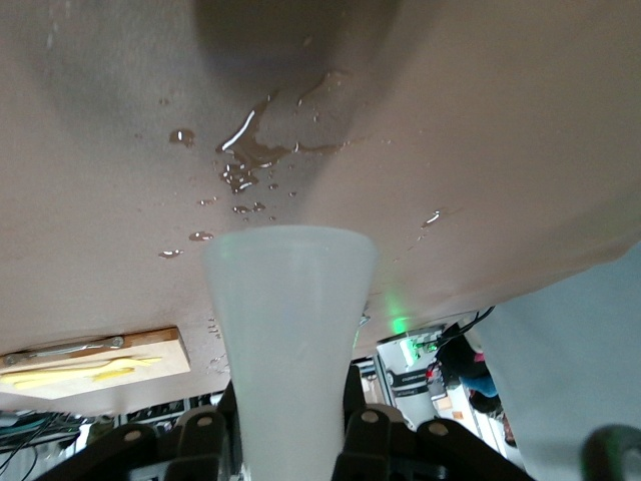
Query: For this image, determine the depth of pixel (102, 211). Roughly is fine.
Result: about 21 cm
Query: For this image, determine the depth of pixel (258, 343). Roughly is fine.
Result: about 12 cm
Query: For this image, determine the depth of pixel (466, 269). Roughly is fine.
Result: about 58 cm
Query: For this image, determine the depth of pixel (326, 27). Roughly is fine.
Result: about 14 cm
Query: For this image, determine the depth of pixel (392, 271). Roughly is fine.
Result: about 48 cm
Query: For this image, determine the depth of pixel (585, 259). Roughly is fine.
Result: about 73 cm
